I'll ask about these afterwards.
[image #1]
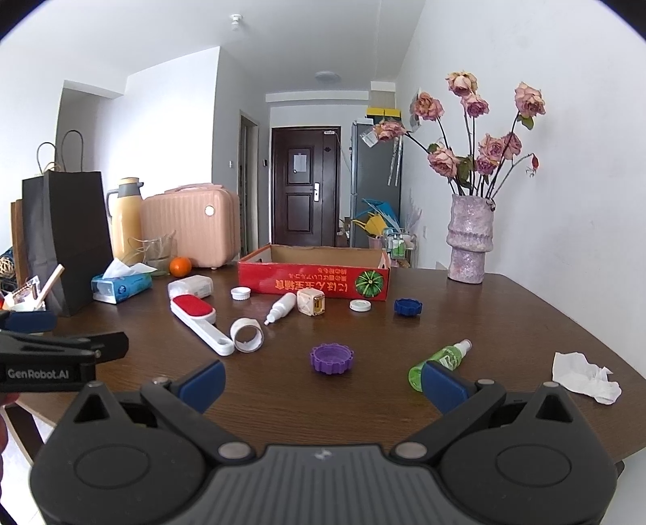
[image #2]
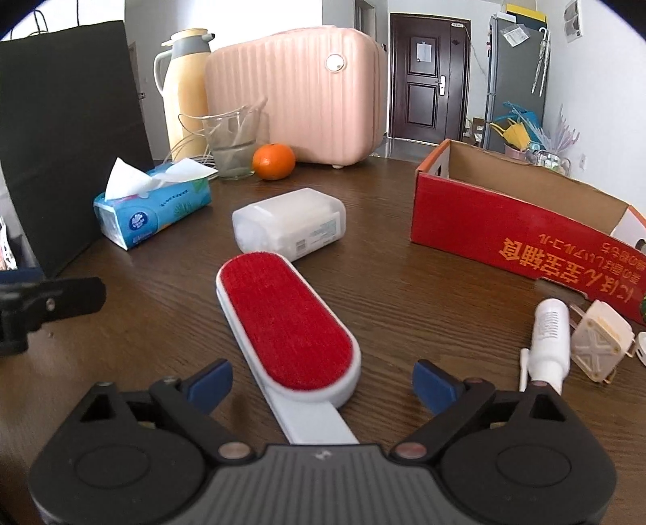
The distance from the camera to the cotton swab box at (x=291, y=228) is 9.0 inches.
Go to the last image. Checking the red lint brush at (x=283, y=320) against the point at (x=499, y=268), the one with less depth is the red lint brush at (x=283, y=320).
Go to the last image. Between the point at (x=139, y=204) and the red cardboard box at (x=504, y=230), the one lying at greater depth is the point at (x=139, y=204).
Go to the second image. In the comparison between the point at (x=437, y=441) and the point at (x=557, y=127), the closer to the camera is the point at (x=437, y=441).
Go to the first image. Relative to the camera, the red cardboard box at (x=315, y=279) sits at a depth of 24.5 inches.
